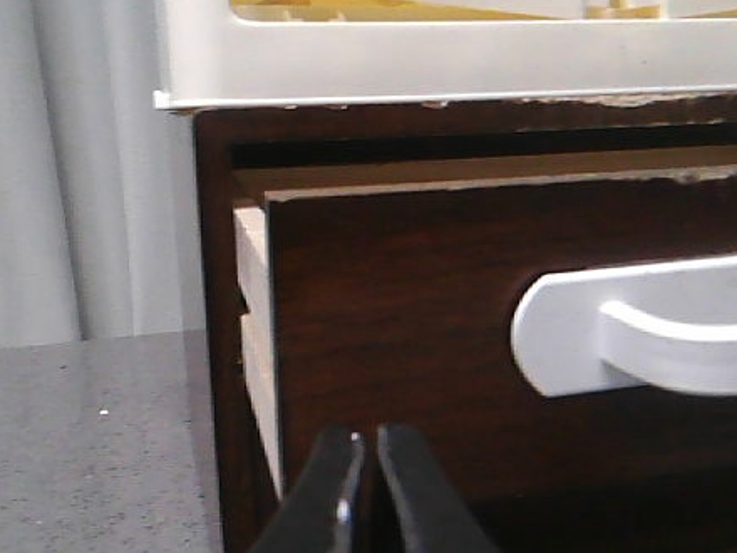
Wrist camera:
The distance from the camera to the panel at (x=397, y=319) comes out to 0.188 meters.
Between the surface at (x=77, y=203) and the panel at (x=397, y=319), the distance is 0.672 meters.
The distance from the camera to the surface at (x=77, y=203) is 0.792 meters.
Comparing the surface at (x=297, y=284) and the surface at (x=175, y=52), the smaller distance from the camera belongs to the surface at (x=297, y=284).
Taking depth into account, the surface at (x=297, y=284) and the surface at (x=175, y=52) are 0.140 meters apart.
Between the surface at (x=623, y=230) and the surface at (x=566, y=36), the one more in the foreground is the surface at (x=623, y=230).
The distance from the camera to the surface at (x=665, y=294) is 0.198 meters.
The surface at (x=159, y=99) lies at roughly 0.351 meters from the camera.
